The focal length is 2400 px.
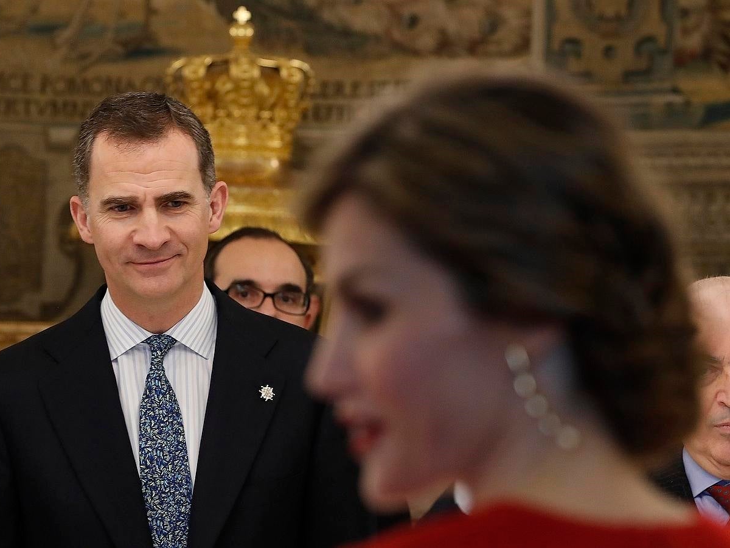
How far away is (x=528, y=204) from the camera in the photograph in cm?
199

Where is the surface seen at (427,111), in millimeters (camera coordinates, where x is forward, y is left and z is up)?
(2117, -55, 144)

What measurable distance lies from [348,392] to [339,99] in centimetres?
1741

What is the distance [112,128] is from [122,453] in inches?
37.7

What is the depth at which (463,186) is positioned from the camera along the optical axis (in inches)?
78.9

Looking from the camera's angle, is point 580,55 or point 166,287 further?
point 580,55

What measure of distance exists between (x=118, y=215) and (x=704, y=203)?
1317 cm

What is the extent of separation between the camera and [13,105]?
19.3 m

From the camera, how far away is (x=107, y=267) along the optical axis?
19.1 feet

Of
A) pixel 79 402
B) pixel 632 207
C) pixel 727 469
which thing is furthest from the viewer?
pixel 727 469

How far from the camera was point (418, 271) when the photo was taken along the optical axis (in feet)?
6.80

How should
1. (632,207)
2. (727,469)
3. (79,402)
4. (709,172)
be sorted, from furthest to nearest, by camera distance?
(709,172) → (727,469) → (79,402) → (632,207)

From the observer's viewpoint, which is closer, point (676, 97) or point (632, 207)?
point (632, 207)

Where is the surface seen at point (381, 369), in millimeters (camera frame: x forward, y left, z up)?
(2102, -14, -83)

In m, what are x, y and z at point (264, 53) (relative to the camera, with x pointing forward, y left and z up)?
(19.43, 0.82, 1.79)

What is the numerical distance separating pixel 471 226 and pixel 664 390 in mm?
268

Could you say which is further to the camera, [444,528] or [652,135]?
[652,135]

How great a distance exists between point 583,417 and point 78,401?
3510 mm

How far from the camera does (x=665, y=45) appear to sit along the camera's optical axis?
18.8 meters

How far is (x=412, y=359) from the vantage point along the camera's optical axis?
2086 mm

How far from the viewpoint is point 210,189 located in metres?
6.20

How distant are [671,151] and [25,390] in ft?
44.9

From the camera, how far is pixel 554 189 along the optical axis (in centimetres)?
201
